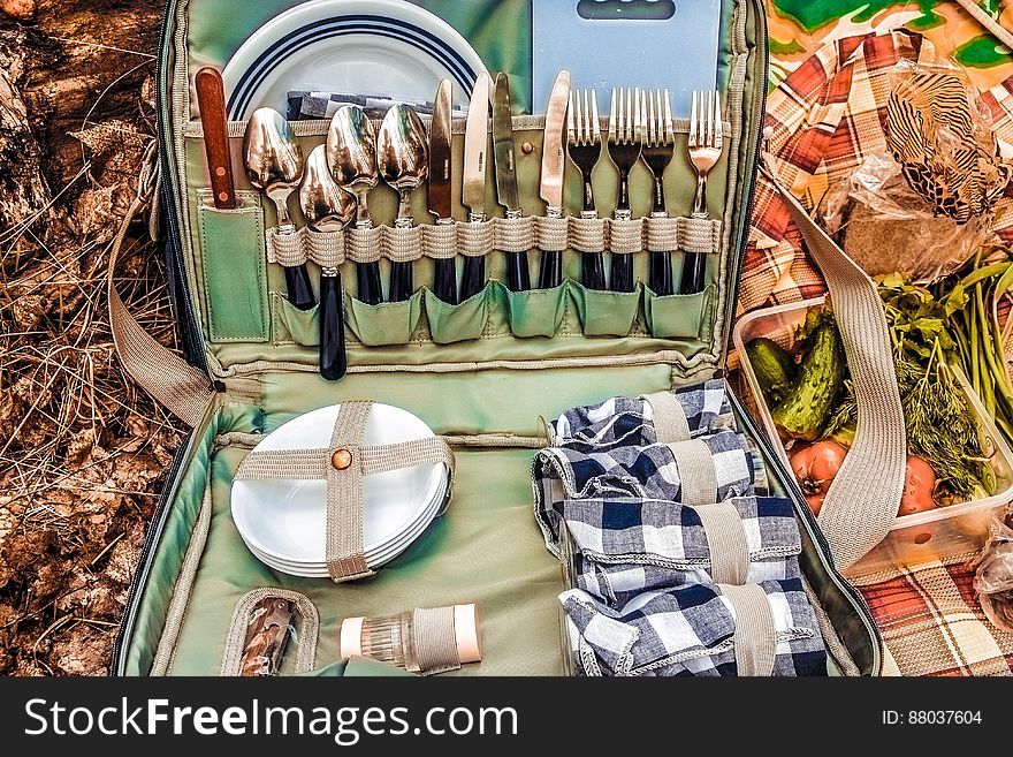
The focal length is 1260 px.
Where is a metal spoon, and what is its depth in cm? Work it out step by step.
Position in the image: (327, 218)
Edge pixels: (320, 146), (334, 377)
Apparent size = √((334 − 320)² + (377 − 146)²) = 231 px
True size ≈ 18.5 cm
Distance from the camera = focal length × true size / apparent size = 1260 × 18.5 / 231 = 100.9 cm
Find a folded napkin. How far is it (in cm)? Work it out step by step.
Position in the image: (700, 631)
Edge pixels: (571, 631), (817, 631)
Apparent size = 817 − 571 = 246 px
True size ≈ 16.4 cm
Distance from the camera = focal length × true size / apparent size = 1260 × 16.4 / 246 = 84.0 cm
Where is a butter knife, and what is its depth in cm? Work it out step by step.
Position in the image: (474, 178)
Edge pixels: (467, 297), (479, 74)
Apparent size = √((479 − 467)² + (297 − 74)²) = 223 px
True size ≈ 17.8 cm
Distance from the camera = focal length × true size / apparent size = 1260 × 17.8 / 223 = 100.6 cm
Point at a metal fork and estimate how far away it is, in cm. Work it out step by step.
Position in the image: (702, 166)
Edge pixels: (691, 293), (711, 90)
Apparent size = √((711 − 691)² + (293 − 90)²) = 204 px
True size ≈ 16.4 cm
Distance from the camera = focal length × true size / apparent size = 1260 × 16.4 / 204 = 101.3 cm
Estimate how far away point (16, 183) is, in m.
1.222
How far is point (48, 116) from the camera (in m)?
1.232
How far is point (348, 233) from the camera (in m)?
1.026
